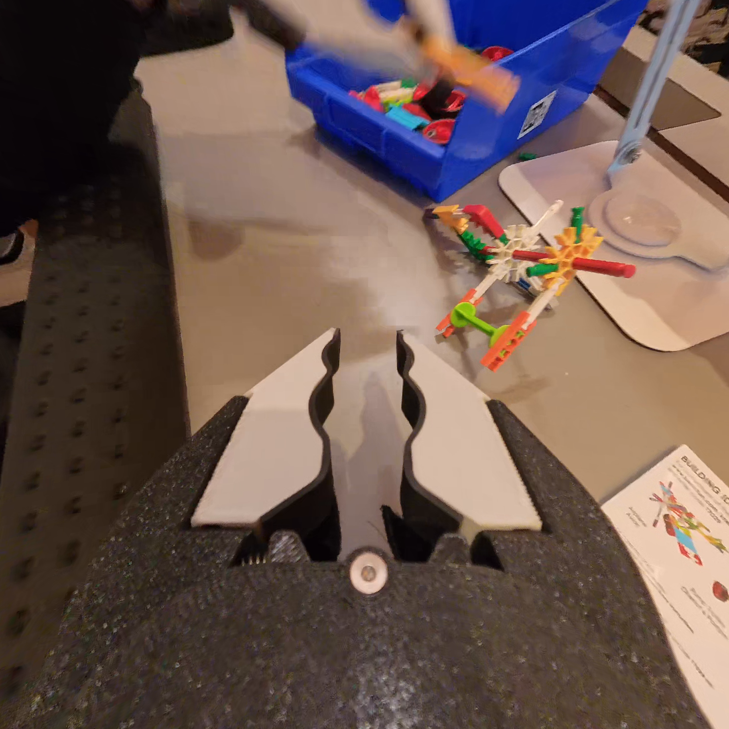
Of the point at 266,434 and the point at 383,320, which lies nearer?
the point at 266,434

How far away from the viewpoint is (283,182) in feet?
1.050

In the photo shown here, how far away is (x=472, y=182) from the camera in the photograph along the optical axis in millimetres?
316

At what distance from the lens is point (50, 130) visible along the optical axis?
24.9 cm

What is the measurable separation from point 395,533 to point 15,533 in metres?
0.195

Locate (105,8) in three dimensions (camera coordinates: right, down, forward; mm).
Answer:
(-165, -228, 211)

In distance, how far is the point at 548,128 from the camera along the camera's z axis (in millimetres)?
355

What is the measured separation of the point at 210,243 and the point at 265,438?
0.262m

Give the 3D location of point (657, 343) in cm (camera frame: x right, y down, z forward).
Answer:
(21.3, -1.5, 22.8)

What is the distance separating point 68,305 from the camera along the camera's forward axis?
22.8cm

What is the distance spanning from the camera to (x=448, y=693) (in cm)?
3.9

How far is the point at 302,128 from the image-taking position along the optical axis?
361mm

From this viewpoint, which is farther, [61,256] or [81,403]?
[61,256]

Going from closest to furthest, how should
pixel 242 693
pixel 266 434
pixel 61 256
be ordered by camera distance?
1. pixel 242 693
2. pixel 266 434
3. pixel 61 256

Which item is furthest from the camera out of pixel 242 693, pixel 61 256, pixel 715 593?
pixel 61 256

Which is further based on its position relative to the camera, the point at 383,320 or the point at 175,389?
the point at 383,320

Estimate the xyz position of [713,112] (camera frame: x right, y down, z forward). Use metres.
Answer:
(0.406, -0.293, 0.366)

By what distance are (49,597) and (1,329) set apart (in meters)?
0.229

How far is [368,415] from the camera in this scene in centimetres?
21.2

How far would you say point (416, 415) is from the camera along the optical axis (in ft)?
0.336

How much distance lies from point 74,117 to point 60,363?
19.5 cm

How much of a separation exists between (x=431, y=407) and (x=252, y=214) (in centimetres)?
28.4
